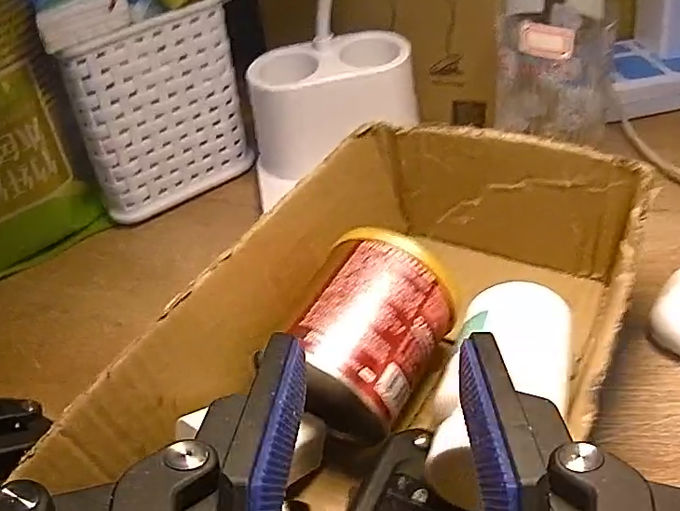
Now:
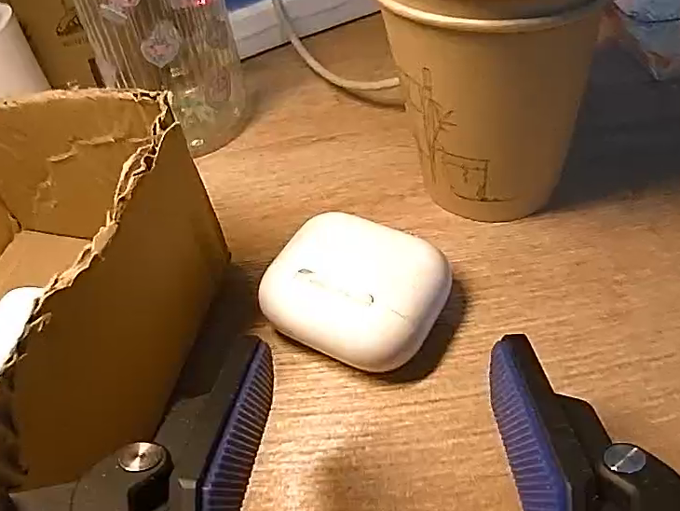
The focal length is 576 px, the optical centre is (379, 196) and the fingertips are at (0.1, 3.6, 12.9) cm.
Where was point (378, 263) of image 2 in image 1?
out of view
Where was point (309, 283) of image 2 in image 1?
out of view
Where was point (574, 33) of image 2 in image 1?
out of view
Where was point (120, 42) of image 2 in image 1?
[545, 105]
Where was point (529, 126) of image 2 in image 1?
out of view
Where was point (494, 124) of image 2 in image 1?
out of view
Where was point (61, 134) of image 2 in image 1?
[515, 169]
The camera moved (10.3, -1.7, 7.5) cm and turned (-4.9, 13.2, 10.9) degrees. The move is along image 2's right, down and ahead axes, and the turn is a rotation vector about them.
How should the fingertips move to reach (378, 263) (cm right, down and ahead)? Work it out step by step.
Match in image 1: out of view, so can't triangulate
Depth by eye ≈ 16.3 cm
Right of the camera = (x - centre x) · depth / focal length = (378 - 379) · 16.3 / 576 = 0.0 cm
Down from the camera = (y - centre y) · depth / focal length = (263 - 196) · 16.3 / 576 = 1.9 cm
From the fingertips = (right, down, depth) - fingertips = (0.0, 1.9, 16.3) - (0.1, 3.6, 12.9) = (-0.1, -1.7, 3.4) cm
If I closed now, would that point be between the fingertips? no
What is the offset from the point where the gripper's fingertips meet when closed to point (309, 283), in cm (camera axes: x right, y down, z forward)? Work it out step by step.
Match in image 1: out of view, so can't triangulate
Depth by eye ≈ 16.2 cm
Right of the camera = (x - centre x) · depth / focal length = (309 - 379) · 16.2 / 576 = -2.0 cm
Down from the camera = (y - centre y) · depth / focal length = (283 - 196) · 16.2 / 576 = 2.4 cm
From the fingertips = (right, down, depth) - fingertips = (-2.0, 2.4, 16.2) - (0.1, 3.6, 12.9) = (-2.1, -1.2, 3.3) cm
If I closed now, would that point be between the fingertips? no
